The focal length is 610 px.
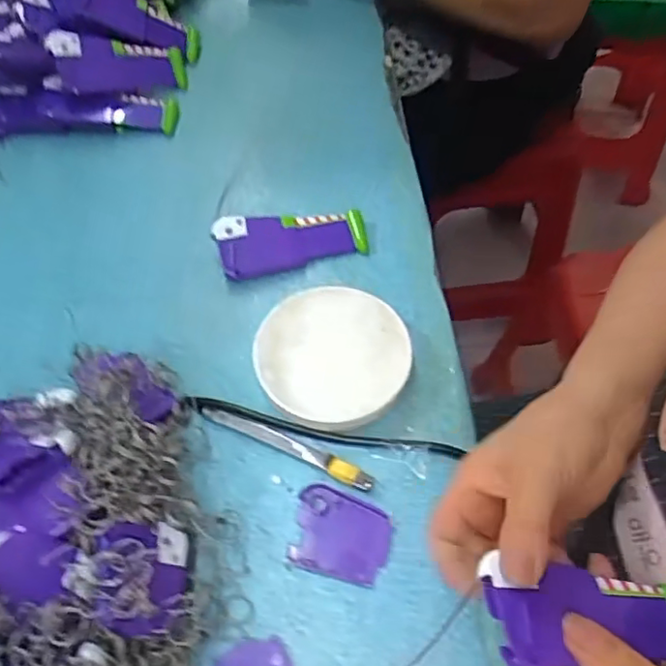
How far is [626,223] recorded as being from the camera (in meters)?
1.427

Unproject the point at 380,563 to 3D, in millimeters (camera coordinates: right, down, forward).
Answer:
(30, 144, 376)

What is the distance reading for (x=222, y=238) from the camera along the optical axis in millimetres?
487

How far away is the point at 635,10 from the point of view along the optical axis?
3.283 feet

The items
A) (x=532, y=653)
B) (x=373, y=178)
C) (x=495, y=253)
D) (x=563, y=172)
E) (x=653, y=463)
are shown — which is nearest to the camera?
(x=532, y=653)

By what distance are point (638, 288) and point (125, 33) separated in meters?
0.511

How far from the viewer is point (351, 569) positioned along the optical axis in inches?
14.76

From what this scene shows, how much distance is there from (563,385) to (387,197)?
10.16 inches

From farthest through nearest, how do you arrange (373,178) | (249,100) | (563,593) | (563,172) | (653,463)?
(563,172), (249,100), (373,178), (653,463), (563,593)

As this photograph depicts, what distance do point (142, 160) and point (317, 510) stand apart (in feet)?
1.192

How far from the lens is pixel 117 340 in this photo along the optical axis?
45.3 centimetres

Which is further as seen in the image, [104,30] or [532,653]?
[104,30]

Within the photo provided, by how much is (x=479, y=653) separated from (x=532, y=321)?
0.898 m

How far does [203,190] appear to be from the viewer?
553 millimetres

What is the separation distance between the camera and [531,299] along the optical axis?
1.140 metres

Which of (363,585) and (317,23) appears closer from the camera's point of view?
(363,585)

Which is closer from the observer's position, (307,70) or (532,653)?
(532,653)

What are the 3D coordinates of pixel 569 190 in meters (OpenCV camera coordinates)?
(0.363, -0.218, 0.946)

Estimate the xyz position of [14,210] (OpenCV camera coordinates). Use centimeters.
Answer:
(-27.6, -10.6, 53.5)

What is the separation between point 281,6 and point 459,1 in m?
0.196

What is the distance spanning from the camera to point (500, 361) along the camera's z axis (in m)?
1.215

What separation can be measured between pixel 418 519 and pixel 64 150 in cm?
45.2

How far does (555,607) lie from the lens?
0.913 feet
